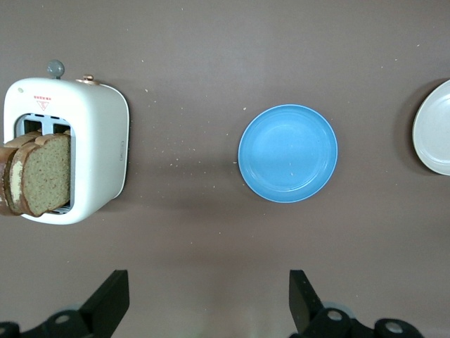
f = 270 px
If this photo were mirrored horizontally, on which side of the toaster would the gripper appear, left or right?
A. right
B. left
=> B
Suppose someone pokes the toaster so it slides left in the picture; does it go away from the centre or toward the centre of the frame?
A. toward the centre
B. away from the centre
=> B
